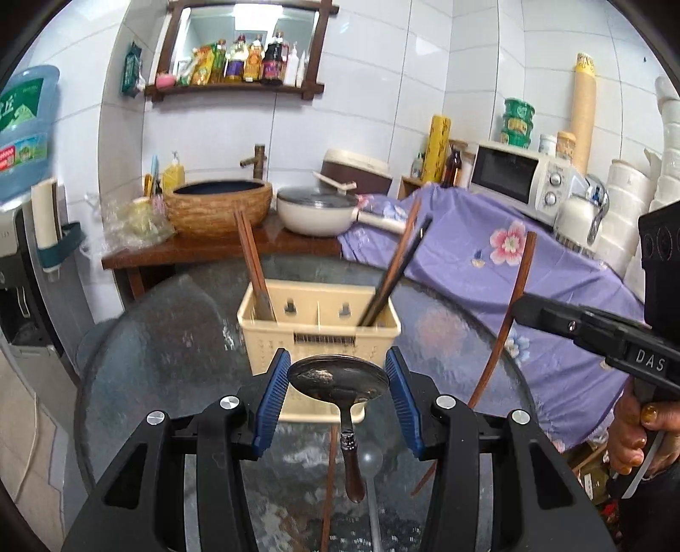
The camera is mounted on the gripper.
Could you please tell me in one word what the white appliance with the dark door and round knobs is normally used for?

Heating

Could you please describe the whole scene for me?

This is a kitchen area with white tiled walls and a dark round table in the foreground. A gripper with blue pads is around a spoon-like utensil, near a cream plastic holder with sticks in it. Behind the table are a woven-look basin, a lidded pan and a purple floral cloth.

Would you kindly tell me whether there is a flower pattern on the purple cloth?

Yes, the purple cloth has a flower pattern on it.

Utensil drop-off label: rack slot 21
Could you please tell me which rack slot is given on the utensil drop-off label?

Rack slot 21

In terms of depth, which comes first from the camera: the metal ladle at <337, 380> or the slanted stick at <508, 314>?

metal ladle

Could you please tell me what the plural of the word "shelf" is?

The plural of "shelf" is "shelves".

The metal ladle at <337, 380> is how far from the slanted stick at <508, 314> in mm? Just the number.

111

